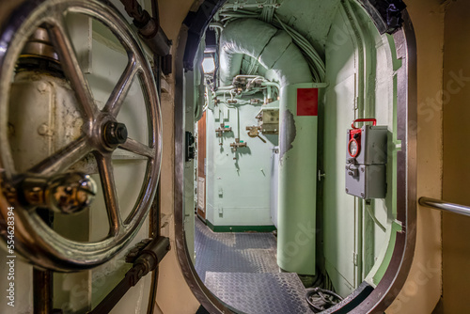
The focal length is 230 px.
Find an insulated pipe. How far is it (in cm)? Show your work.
Location: (289, 133)
Edges: (256, 19), (312, 273)
Size in pixels = √((312 - 256)² + (273 - 19)²) = 260 px
True size ≈ 166.9 cm
Depth = focal length · true size / size in pixels = 230 · 166.9 / 260 = 147.6 cm
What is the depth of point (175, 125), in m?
0.84
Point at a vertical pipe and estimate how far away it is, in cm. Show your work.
Location: (296, 185)
Edges: (296, 84), (298, 272)
Size in pixels = √((298 - 296)² + (272 - 84)²) = 188 px
True size ≈ 119.8 cm
Depth = focal length · true size / size in pixels = 230 · 119.8 / 188 = 146.6 cm
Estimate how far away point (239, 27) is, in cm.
148.6
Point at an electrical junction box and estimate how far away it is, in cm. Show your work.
Location: (367, 161)
Edges: (366, 198), (367, 118)
Size in pixels = √((367 - 366)² + (198 - 118)²) = 80 px
True size ≈ 34.9 cm
Depth = focal length · true size / size in pixels = 230 · 34.9 / 80 = 100.3 cm
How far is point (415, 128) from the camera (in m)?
0.85
